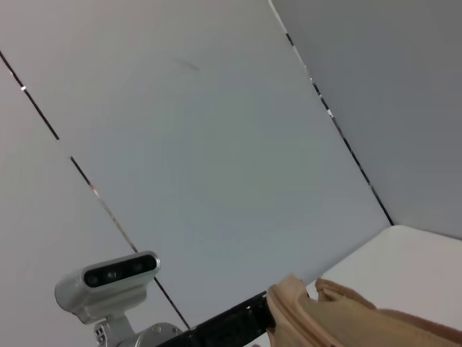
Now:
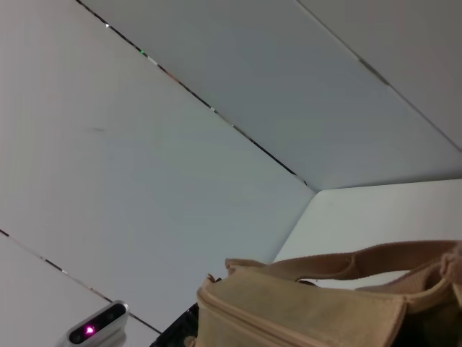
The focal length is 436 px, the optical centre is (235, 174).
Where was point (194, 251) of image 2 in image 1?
[236, 234]
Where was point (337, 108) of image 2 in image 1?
out of view
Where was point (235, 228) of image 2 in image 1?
[289, 227]
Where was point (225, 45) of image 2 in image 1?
[377, 17]
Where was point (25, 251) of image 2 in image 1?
[68, 161]
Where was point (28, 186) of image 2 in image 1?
[96, 96]
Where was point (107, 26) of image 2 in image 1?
out of view
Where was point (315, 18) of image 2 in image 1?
out of view
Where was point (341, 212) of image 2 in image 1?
[422, 259]
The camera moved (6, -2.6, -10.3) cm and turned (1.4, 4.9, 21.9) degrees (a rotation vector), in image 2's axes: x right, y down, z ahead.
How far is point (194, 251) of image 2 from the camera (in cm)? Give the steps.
Match in image 1: (236, 234)
Lens distortion: small
Without the rotation = (236, 234) rotated by (-1.4, -4.9, -21.9) degrees = (224, 247)
Disparity in x = 224 − 194 = 30 px
Pixels from centre = 224 − 235 = -11 px
Depth = (focal length × move right − pixels from centre × move ahead) ÷ disparity = (436 × 6 − (-11) × (-10.3)) ÷ 30 = (2616 − 113.3) ÷ 30 = 2502.7 ÷ 30 = 83.4 cm
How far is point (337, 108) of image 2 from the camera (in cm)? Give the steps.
Match in image 1: out of view, so can't triangulate
Depth ≈ 61.3 cm
